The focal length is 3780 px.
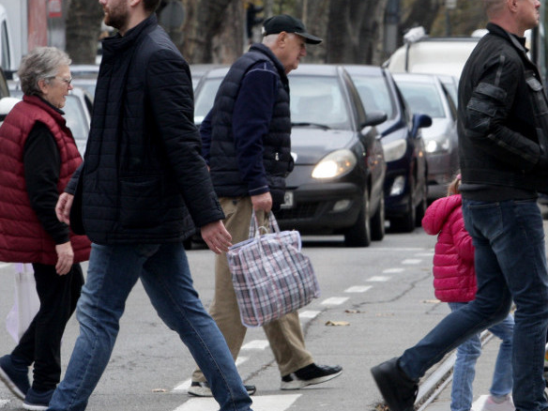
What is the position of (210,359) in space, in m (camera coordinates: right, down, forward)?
(-0.23, 0.56, 13.82)

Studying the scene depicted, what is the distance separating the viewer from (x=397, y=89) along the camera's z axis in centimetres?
3884

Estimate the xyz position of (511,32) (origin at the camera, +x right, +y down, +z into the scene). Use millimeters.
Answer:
(891, -649, 14155)

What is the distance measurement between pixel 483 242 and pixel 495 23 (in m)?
0.82

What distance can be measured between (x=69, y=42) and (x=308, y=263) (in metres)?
46.4

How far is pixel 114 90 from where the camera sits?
13.4 meters

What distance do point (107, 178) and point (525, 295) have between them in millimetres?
1668

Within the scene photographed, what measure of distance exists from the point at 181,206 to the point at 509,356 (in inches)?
93.7

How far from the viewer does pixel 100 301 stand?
13.6 m

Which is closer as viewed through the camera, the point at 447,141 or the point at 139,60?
the point at 139,60

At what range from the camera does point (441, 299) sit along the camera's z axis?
14918 millimetres

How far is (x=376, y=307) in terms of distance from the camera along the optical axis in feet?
79.8

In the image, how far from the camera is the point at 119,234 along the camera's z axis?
13.3 metres

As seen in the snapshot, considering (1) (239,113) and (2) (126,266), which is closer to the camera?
(2) (126,266)

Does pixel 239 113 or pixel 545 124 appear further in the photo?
pixel 239 113

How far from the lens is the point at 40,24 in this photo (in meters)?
47.3

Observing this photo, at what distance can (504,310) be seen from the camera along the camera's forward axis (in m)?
14.4

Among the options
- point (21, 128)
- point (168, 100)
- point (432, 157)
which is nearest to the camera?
point (168, 100)

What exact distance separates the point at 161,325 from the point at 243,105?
5708 mm

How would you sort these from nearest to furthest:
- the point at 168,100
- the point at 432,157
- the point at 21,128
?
the point at 168,100 < the point at 21,128 < the point at 432,157

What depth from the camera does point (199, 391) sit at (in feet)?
56.5

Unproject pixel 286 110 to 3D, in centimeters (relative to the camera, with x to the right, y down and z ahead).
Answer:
(6, -44, 1740)

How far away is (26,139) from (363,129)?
17824 millimetres
